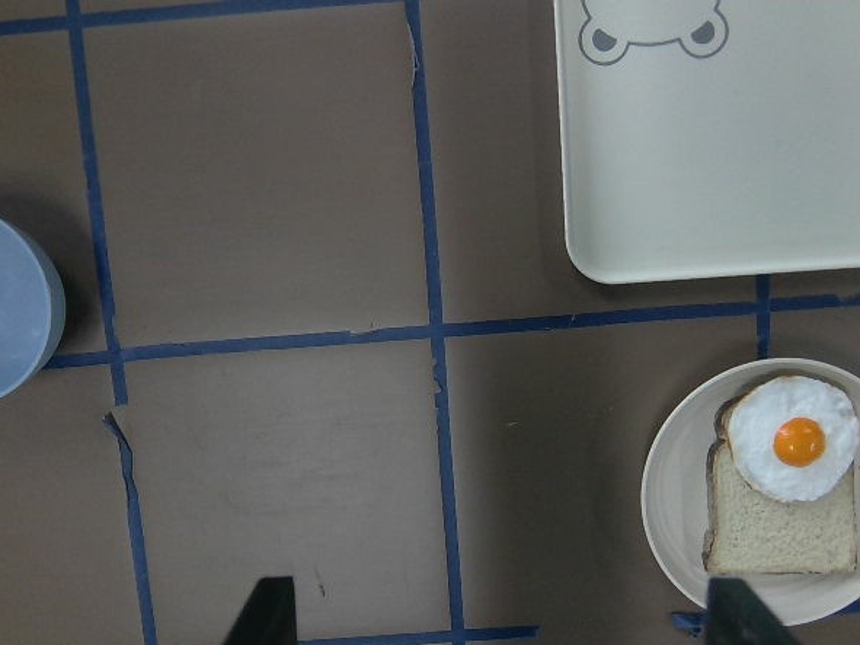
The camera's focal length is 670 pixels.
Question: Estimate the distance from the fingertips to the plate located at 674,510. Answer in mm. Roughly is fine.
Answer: around 390 mm

